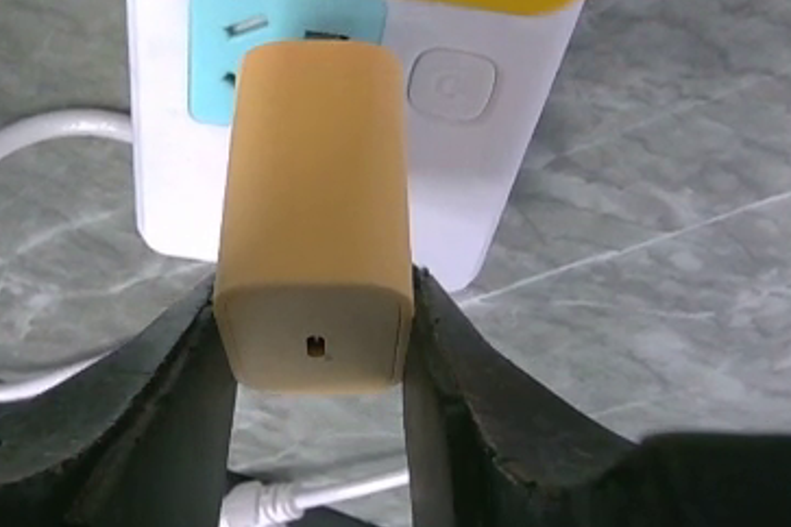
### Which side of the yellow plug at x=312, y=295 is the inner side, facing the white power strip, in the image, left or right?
right

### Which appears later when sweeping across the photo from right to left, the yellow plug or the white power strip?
the yellow plug

